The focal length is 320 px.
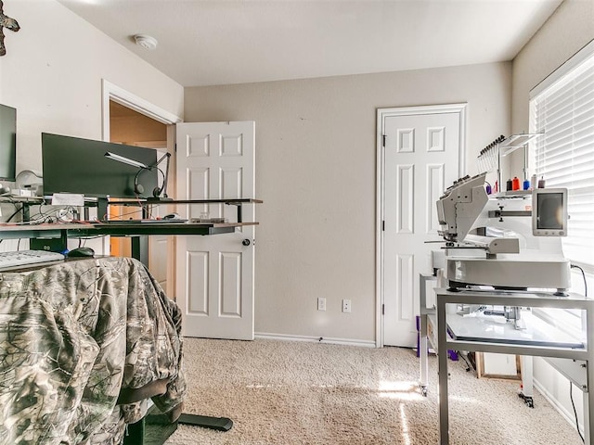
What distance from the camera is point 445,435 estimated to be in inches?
52.6

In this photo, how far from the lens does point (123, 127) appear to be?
4.27 metres

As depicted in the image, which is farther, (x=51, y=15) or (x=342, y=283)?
(x=342, y=283)

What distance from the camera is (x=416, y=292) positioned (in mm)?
2832

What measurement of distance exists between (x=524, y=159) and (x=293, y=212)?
190cm

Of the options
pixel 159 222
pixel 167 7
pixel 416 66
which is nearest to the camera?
pixel 159 222

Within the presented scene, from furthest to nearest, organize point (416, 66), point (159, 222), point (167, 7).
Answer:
1. point (416, 66)
2. point (167, 7)
3. point (159, 222)

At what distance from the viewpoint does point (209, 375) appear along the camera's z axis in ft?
7.72

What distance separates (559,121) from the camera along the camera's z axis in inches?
79.0

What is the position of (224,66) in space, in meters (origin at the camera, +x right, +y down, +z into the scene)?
(-0.64, -1.37, 2.80)

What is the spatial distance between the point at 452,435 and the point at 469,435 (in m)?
0.09

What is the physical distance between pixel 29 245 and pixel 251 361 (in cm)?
170

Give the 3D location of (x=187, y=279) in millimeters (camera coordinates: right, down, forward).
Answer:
(-1065, 558, 3135)

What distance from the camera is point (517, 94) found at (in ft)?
8.43

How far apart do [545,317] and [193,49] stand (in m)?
3.15

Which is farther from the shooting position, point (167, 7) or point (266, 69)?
point (266, 69)

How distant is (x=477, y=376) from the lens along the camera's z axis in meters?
2.29

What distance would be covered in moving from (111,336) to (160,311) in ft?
0.67

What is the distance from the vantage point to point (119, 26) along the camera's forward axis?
222cm

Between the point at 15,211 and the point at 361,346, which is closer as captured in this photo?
the point at 15,211

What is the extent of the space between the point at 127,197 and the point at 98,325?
151cm

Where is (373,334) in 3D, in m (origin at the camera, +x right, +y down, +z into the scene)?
(0.69, 1.01, 2.91)

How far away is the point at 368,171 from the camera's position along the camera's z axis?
9.56ft
